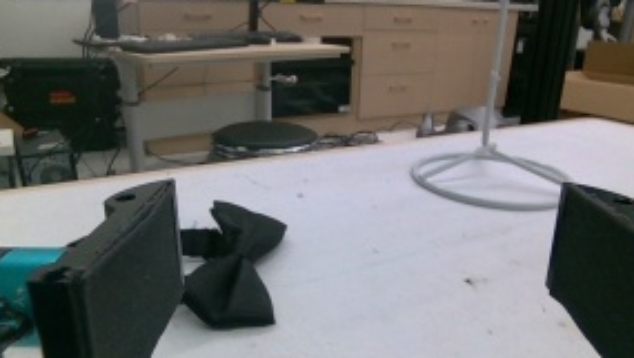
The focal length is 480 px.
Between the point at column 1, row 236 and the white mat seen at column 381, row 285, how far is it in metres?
Approximately 0.24 m.
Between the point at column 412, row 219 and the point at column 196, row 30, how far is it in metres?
Approximately 2.38 m.
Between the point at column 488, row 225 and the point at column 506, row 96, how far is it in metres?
Approximately 3.51 m.
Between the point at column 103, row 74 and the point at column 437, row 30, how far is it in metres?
Approximately 1.98 m.
